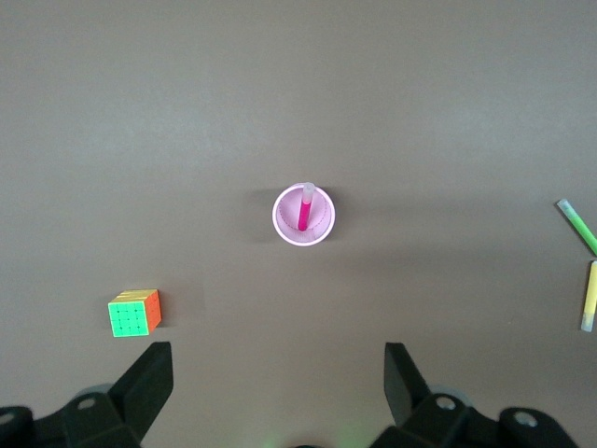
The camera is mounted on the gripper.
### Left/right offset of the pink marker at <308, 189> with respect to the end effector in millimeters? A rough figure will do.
Seen from the wrist camera, the pink marker at <308, 189> is offset from the fingertips by 19 millimeters right.

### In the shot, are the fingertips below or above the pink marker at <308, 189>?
In the shot, the fingertips are below the pink marker at <308, 189>.

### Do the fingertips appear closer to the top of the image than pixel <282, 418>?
Yes.

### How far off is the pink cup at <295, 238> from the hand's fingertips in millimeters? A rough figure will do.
Distance from the fingertips to the pink cup at <295, 238>: 395 millimeters.

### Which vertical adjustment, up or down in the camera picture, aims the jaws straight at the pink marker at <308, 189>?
Going by the hand-eye camera, the hand must shift toward the pink marker at <308, 189> up.

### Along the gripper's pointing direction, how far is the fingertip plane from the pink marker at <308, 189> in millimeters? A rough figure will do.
The forward offset of the pink marker at <308, 189> from the gripper's fingertips along the gripper's pointing direction is 352 millimeters.

